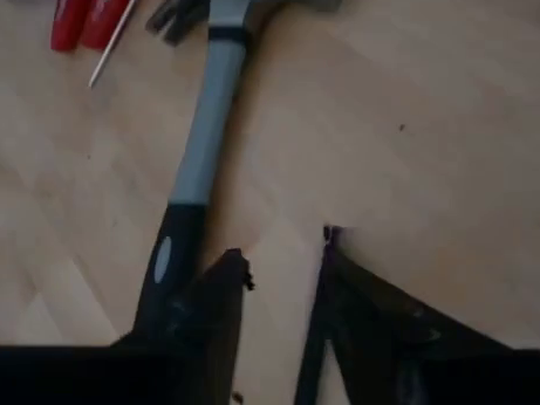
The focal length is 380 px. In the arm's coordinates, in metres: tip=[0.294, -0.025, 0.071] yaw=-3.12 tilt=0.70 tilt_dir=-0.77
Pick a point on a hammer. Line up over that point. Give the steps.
Hammer: pixel (237, 6)
Where the gripper would land: (351, 253)
Error right in the image ≈ -0.047 m
Error up in the image ≈ 0.124 m
Image right, in the arm's axes = (cos(yaw), sin(yaw)) = (cos(-3.12), sin(-3.12)) = (-1.000, -0.022)
Image up, in the arm's axes = (-sin(yaw), cos(yaw)) = (0.022, -1.000)
Move = error right × image right + error up × image up = -0.047 × (-1.000, -0.022) + 0.124 × (0.022, -1.000) = (0.050, -0.123) m
New position = tip + move = (0.294, -0.025) + (0.050, -0.123) = (0.344, -0.148) m
Distance to move = √(0.050² + (-0.123)²) = 0.133 m
Lined up before the move (within 0.02 m)? 0.133 ≥ 0.02, so no
